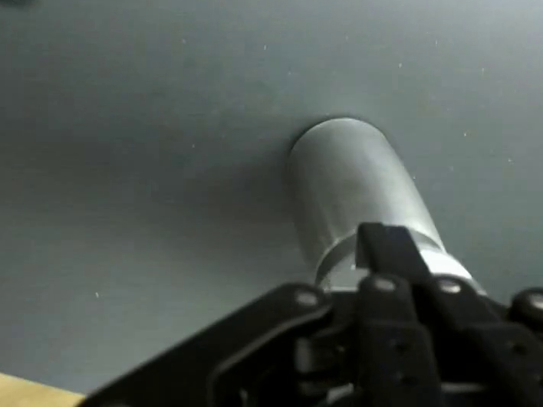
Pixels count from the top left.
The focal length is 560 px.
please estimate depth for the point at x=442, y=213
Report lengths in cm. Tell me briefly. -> The point at x=442, y=213 sits about 51.9 cm away.
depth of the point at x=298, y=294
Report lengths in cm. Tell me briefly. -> Around 12.0 cm.
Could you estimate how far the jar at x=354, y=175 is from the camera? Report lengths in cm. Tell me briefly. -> Looks like 36.7 cm.
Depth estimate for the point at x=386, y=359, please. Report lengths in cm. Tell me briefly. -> About 9.4 cm from the camera.
